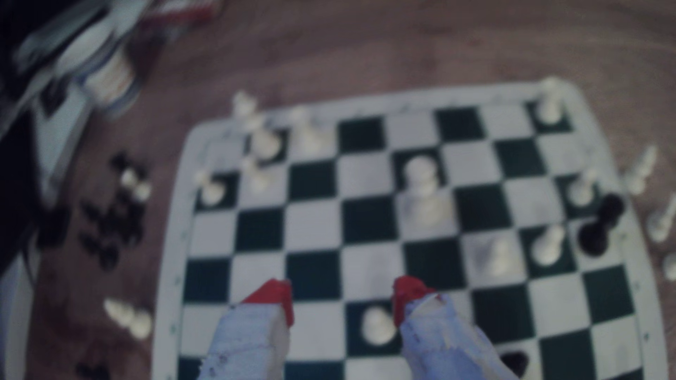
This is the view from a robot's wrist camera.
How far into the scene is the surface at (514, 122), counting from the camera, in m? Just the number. 0.277
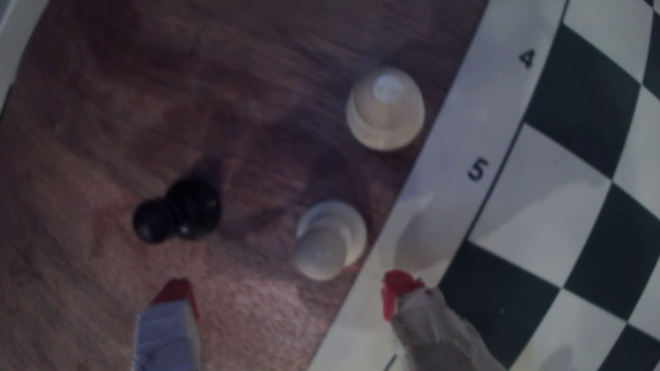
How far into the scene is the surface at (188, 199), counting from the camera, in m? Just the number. 0.107
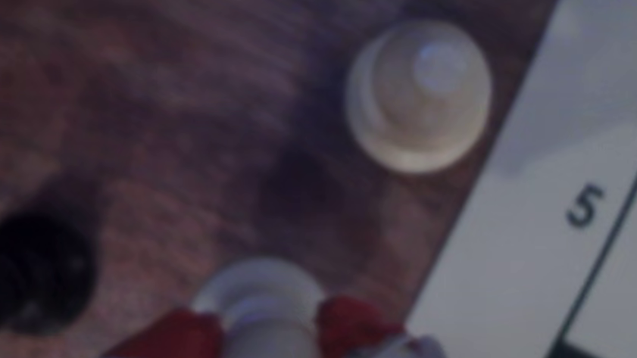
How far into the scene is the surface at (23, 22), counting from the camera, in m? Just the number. 0.135
